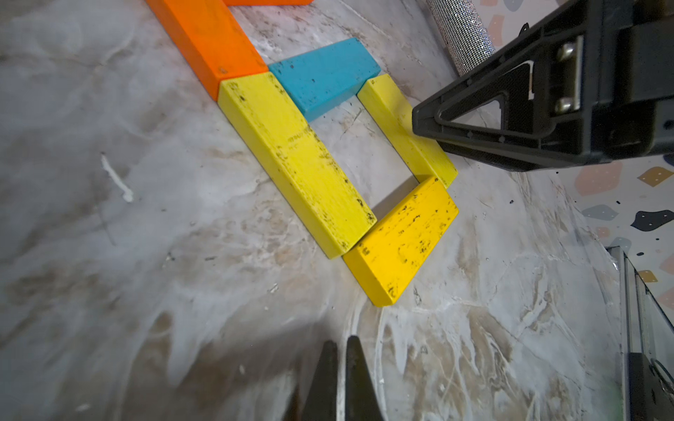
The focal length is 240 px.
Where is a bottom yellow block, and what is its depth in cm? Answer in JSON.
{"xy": [389, 255], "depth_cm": 11.6}
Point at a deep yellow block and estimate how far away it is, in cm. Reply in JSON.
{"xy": [256, 104], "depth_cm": 10.7}
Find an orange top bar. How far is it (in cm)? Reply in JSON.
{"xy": [200, 24], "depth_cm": 10.7}
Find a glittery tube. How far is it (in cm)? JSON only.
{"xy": [457, 19], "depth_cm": 27.7}
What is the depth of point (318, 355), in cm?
9.7
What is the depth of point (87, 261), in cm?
7.3
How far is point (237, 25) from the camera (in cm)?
11.7
